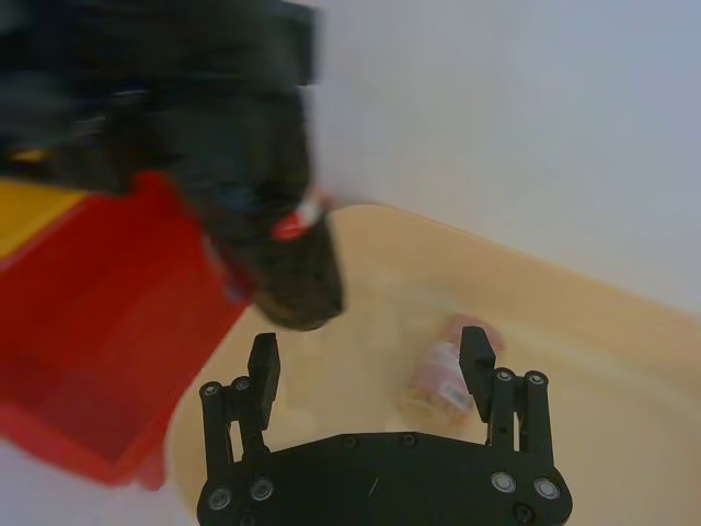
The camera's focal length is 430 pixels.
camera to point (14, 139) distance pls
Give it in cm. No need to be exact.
The depth of point (14, 139) is 10 cm.
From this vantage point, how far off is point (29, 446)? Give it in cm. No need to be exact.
Seen from the camera, point (29, 446) lies at a depth of 21 cm.
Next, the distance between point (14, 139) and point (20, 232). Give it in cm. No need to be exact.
Point (20, 232) lies at a distance from point (14, 139) of about 27 cm.
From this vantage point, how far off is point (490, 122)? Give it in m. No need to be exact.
The camera is separated from point (490, 122) by 0.26 m.
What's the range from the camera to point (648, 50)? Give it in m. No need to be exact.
The camera sees point (648, 50) at a depth of 0.20 m.
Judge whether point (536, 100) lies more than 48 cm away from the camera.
nope
